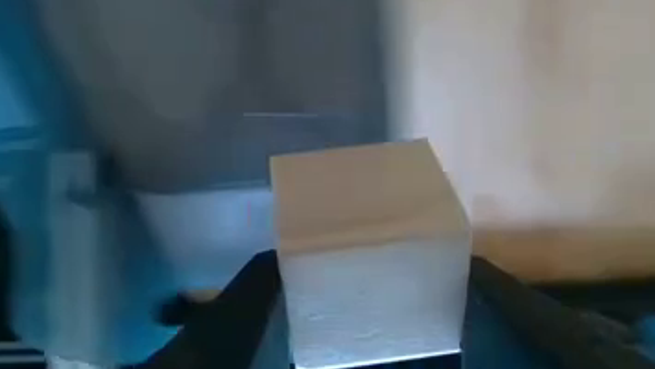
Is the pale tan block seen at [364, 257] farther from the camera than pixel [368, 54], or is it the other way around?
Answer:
Pixel [368, 54]
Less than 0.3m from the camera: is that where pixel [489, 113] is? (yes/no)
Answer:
Yes
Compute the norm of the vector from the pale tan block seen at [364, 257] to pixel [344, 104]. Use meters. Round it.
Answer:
0.15m
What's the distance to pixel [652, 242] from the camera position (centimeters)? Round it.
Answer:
27cm
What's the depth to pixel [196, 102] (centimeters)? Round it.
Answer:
24cm
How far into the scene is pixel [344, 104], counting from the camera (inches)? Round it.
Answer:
9in
